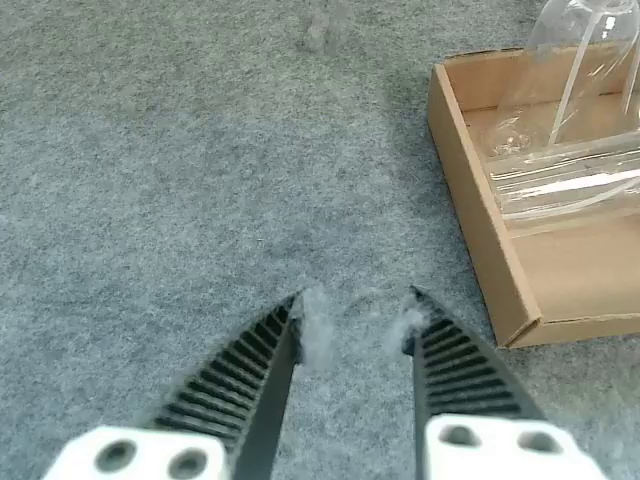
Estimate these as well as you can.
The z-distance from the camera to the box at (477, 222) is 21.4 centimetres.
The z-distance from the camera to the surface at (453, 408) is 9.0 centimetres.
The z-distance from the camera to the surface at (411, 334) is 11.2 centimetres.
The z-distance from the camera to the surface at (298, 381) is 20.8 centimetres.
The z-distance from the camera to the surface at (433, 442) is 7.5 centimetres.
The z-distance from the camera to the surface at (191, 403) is 8.9 centimetres.
